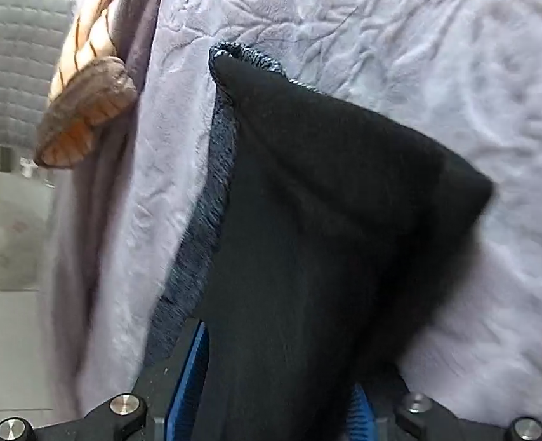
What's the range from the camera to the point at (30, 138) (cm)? Roughly 152.2 centimetres from the viewpoint.
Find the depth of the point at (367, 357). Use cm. Around 10.0 centimetres.
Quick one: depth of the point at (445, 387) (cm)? I'd estimate 8.5 centimetres.
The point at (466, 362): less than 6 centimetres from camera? no
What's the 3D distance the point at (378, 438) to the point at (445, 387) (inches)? Around 1.1 inches.
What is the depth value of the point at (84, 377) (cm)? The depth is 44.2 centimetres.
